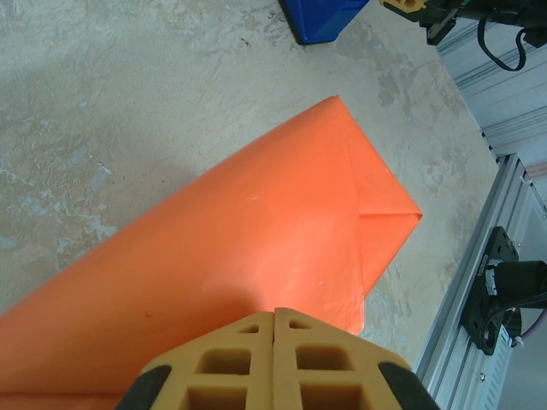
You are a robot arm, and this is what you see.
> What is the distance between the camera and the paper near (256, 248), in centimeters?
~9.3 centimeters
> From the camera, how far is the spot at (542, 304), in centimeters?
~40.9 centimeters
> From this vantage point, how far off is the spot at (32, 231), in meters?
~0.194 meters
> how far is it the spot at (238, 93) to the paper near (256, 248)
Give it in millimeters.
~235 millimeters
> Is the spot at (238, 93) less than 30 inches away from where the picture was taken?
yes
